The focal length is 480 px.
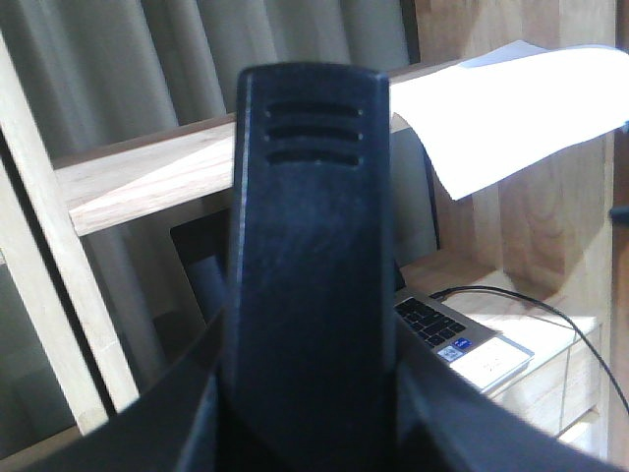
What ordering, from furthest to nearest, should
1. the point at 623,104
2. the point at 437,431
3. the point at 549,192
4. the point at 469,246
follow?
1. the point at 469,246
2. the point at 549,192
3. the point at 623,104
4. the point at 437,431

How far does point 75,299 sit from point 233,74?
492 mm

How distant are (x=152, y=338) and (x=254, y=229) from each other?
680mm

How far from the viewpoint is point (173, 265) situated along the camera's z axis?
0.715 meters

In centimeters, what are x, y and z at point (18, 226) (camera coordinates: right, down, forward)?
(-16.4, 0.5, 28.5)

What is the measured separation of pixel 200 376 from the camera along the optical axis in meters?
0.090

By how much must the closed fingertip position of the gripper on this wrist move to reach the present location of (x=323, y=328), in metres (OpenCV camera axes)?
(0.004, -0.010, -0.033)

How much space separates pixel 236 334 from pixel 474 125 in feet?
1.236

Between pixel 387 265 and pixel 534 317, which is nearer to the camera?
pixel 387 265

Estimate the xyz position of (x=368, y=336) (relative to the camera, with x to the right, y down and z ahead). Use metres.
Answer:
(0.012, 0.022, 0.089)

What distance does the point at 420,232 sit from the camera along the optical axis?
0.901 m

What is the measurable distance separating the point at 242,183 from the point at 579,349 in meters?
0.675

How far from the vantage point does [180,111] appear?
2.254 feet

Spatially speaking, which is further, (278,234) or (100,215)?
(100,215)

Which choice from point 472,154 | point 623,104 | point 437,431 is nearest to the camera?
point 437,431

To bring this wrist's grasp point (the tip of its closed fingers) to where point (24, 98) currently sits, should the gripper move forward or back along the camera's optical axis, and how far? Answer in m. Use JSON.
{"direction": "forward", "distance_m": 0.158}

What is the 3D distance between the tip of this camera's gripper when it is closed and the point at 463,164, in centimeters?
31.3

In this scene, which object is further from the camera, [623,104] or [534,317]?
[534,317]

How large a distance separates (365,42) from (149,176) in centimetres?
57.8

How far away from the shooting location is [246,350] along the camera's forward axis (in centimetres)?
8.7

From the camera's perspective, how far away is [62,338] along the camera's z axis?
1.012 ft

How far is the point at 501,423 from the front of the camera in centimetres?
7.4

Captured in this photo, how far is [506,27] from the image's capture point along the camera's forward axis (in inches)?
24.47

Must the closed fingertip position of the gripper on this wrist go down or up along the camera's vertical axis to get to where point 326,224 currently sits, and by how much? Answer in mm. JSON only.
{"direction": "up", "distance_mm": 29}

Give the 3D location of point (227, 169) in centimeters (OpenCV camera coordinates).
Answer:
(-5.2, -3.3, 34.3)

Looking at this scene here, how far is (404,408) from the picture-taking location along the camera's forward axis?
0.305ft

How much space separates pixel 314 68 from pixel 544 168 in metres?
0.638
